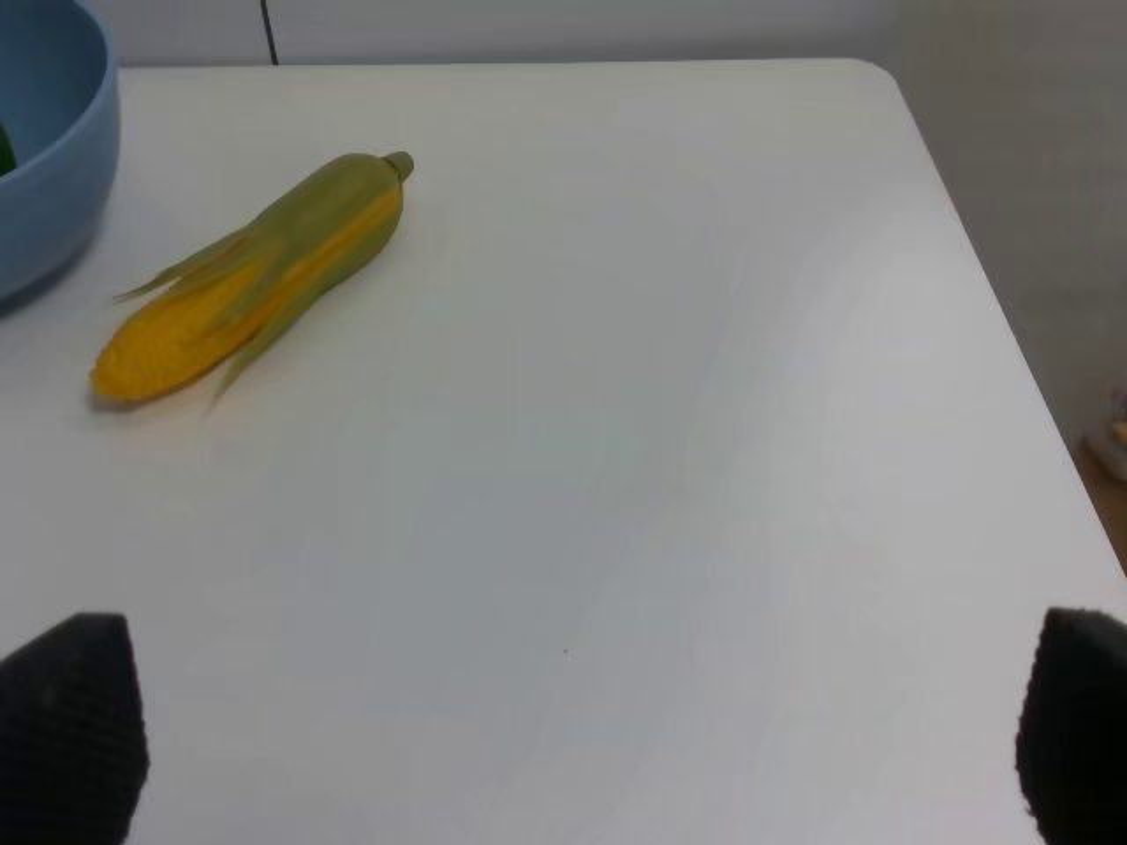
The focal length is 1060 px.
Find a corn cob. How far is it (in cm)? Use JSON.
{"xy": [243, 289], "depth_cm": 46.6}
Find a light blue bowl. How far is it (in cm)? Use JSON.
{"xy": [57, 206], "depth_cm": 45.5}
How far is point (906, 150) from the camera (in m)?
0.58
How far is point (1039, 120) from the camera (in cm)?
65.8
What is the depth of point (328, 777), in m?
0.36
